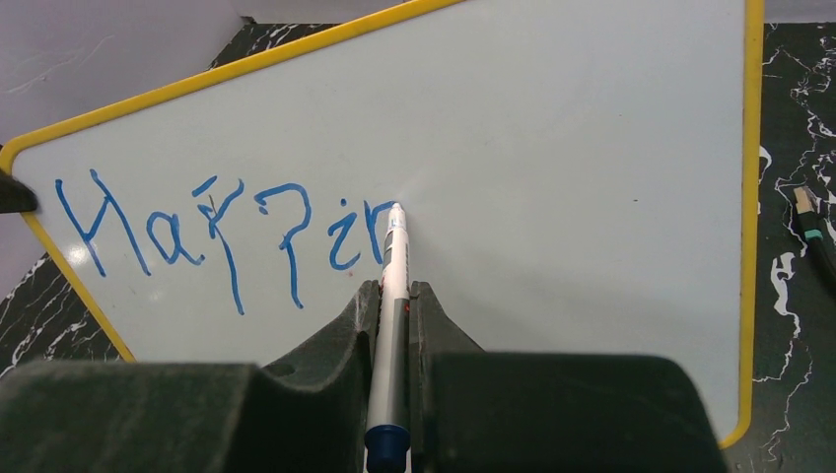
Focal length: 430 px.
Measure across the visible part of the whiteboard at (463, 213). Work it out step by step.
Actual size ≈ 34.3 cm
Endpoints: (40, 201), (754, 222)
Apparent size = √((754 - 40)² + (222 - 201)²) = 714 px
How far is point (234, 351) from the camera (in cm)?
24.4
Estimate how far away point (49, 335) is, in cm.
49.2
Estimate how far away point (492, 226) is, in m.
0.199
